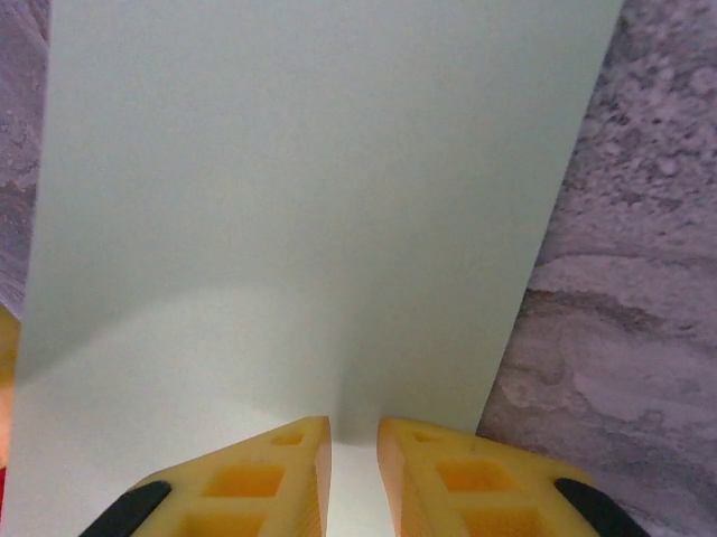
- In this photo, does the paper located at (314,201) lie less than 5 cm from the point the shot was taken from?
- no
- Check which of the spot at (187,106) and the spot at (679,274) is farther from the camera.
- the spot at (187,106)
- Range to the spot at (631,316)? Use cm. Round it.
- approximately 6 cm
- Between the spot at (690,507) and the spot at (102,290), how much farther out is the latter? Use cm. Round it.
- approximately 4 cm
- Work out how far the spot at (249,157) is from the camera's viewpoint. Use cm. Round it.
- approximately 8 cm
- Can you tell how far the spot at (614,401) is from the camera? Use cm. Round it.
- approximately 7 cm
